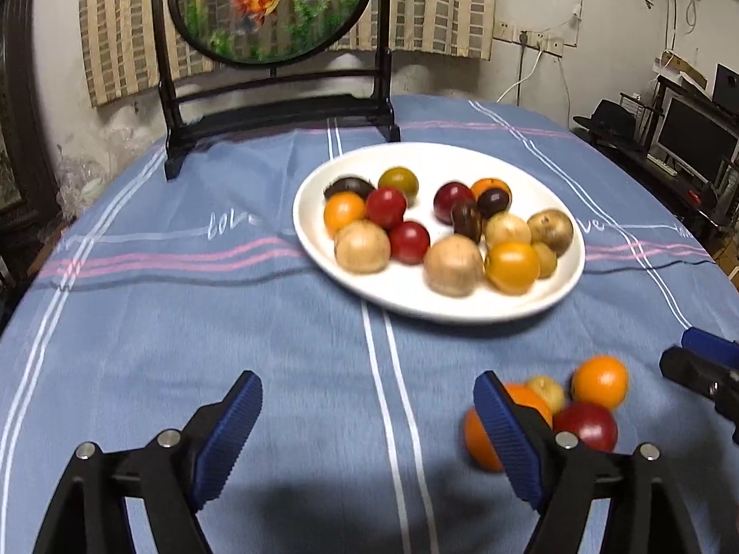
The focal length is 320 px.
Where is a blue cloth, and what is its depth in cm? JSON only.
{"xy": [353, 517], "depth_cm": 12.9}
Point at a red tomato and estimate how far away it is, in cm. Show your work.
Position in the image: (408, 237)
Opposite edges: (409, 221), (409, 264)
Apparent span = 264 - 221 = 43 px
Real span: about 3.2 cm
Distance = focal length * real span / apparent span = 320 * 3.2 / 43 = 23.8 cm
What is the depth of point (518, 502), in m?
0.128
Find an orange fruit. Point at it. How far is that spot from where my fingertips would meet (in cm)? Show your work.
Where the fingertips would meet: pixel (365, 371), depth: about 13.1 cm
Orange fruit: pixel (344, 207), depth: about 24.9 cm
Forward = object depth - fingertip depth = 24.9 - 13.1 = 11.8 cm
Right of the fingertips: about -1.7 cm
Down from the fingertips: about -9.9 cm
Distance = sqrt(forward^2 + right^2 + down^2) = sqrt(11.8^2 + (-1.7)^2 + (-9.9)^2) = 15.5 cm
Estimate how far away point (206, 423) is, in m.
0.078
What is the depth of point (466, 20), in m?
0.734
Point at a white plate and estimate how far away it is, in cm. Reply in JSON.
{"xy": [440, 164], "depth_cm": 34.2}
